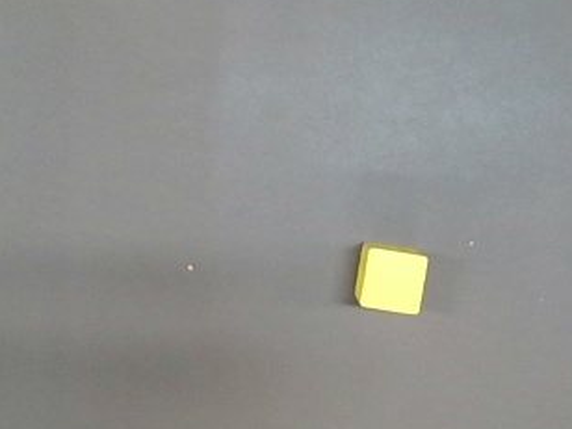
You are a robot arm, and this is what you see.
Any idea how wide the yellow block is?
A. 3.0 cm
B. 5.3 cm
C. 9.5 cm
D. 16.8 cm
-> B.
